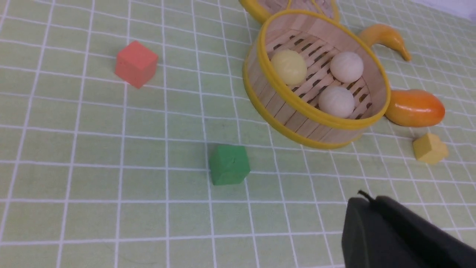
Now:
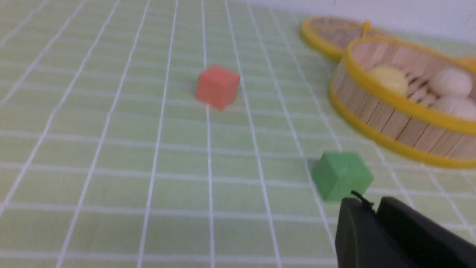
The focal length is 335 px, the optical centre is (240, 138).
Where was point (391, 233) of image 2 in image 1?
on the gripper
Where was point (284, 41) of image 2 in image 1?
out of view
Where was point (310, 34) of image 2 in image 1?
out of view
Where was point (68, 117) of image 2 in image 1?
out of view
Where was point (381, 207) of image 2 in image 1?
on the gripper
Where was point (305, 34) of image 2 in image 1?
out of view
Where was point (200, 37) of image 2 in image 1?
out of view
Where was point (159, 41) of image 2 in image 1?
out of view
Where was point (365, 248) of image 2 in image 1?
on the gripper
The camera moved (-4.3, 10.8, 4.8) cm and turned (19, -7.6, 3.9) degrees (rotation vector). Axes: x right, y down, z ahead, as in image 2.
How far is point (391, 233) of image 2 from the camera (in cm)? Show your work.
Match in image 1: it moves with the camera, so can't triangulate
Depth by eye ≈ 9.5 cm
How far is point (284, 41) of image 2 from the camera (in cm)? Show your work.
Match in image 1: out of view, so can't triangulate
Depth by eye ≈ 52.8 cm
